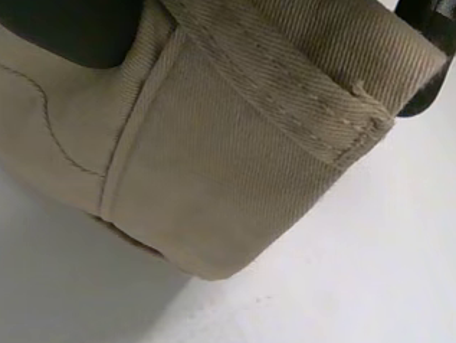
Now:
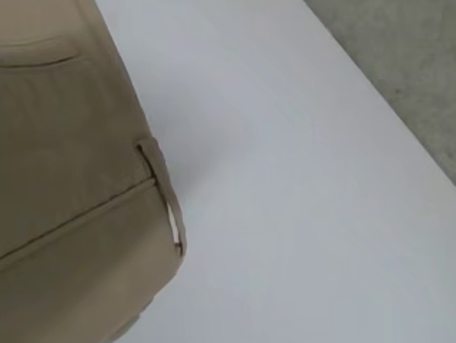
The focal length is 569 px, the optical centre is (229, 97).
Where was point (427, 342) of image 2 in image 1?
out of view
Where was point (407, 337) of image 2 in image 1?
out of view
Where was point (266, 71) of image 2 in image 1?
out of view
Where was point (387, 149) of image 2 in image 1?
out of view
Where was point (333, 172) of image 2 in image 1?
out of view
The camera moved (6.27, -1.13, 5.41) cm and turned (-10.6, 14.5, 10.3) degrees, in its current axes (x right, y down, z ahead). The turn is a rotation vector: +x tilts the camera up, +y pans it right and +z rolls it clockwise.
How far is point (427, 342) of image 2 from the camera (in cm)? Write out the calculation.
Same point in image 1: out of view, so can't triangulate
Estimated depth ≈ 40.7 cm
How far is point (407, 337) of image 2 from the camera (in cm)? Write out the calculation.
Same point in image 1: out of view, so can't triangulate
Estimated depth ≈ 38.9 cm
